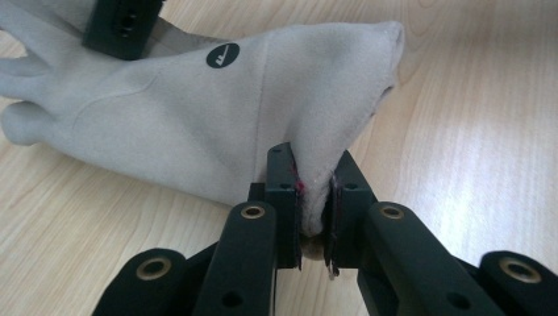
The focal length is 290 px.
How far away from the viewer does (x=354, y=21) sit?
0.215 metres

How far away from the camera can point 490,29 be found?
7.58 inches

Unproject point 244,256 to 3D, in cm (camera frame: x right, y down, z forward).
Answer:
(-0.7, 2.0, 5.7)

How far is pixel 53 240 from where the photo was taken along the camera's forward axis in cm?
18.1

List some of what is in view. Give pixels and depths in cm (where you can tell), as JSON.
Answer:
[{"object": "fabric", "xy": [217, 119], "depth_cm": 10.9}, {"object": "black round logo", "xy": [223, 55]}]

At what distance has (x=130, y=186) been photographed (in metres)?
0.188

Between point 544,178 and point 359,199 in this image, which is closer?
point 359,199

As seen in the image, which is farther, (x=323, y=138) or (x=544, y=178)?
(x=544, y=178)

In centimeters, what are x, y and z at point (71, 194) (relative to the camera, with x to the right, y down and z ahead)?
(-14.1, 2.5, 19.3)

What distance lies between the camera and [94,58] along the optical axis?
124mm

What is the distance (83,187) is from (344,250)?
189mm

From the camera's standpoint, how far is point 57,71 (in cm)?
12.1

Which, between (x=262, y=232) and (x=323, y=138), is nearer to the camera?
(x=262, y=232)

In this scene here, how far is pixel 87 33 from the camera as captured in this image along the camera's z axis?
0.113 metres

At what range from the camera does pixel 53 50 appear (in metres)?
0.117

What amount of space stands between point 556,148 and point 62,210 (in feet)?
0.984

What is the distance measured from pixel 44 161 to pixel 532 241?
1.010 ft

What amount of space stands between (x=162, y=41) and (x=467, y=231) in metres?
0.178
